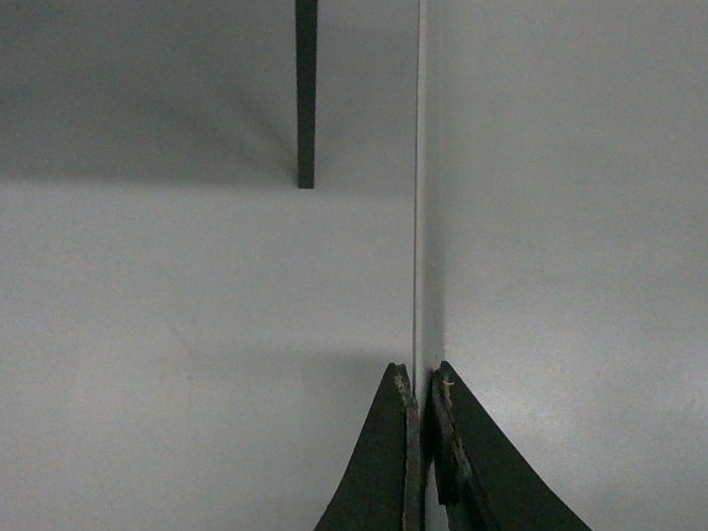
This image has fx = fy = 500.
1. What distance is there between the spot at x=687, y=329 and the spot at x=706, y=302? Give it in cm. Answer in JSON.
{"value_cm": 1.3}
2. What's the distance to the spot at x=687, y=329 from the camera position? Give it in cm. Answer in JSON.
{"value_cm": 11.4}
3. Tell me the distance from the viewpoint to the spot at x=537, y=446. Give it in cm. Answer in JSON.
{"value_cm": 9.8}
